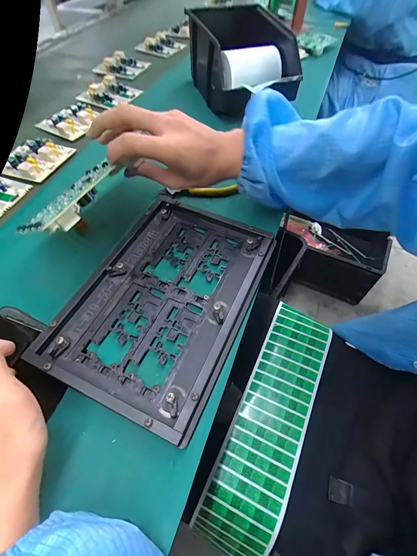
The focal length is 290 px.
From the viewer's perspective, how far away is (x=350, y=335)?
45.4cm

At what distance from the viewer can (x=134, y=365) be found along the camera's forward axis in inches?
11.11

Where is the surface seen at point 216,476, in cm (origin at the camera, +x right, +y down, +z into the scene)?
(1.0, 25.9, 37.3)

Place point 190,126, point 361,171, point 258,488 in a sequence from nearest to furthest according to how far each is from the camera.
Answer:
point 190,126 → point 361,171 → point 258,488

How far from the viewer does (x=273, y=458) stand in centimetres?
38.8

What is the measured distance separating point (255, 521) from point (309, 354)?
0.765ft

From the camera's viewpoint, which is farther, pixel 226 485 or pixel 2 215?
pixel 2 215

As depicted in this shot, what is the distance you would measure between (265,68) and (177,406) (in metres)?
0.562

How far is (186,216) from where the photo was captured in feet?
1.273

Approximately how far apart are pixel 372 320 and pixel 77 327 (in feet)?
1.267

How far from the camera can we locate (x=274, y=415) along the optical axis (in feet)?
1.374

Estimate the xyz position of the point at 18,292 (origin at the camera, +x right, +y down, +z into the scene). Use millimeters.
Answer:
(-222, 17, 335)

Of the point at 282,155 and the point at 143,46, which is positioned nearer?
the point at 282,155

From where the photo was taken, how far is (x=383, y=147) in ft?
1.006

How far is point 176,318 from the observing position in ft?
1.011

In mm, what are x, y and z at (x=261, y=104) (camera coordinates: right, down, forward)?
(61, -203, 333)

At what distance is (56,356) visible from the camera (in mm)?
279

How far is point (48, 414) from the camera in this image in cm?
28.6

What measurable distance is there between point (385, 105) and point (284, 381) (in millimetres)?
378

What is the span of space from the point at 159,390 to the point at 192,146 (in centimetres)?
24.2

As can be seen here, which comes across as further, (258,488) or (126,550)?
(258,488)

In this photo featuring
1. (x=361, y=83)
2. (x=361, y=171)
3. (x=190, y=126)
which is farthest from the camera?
(x=361, y=83)

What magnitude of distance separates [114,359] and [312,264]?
3.119ft
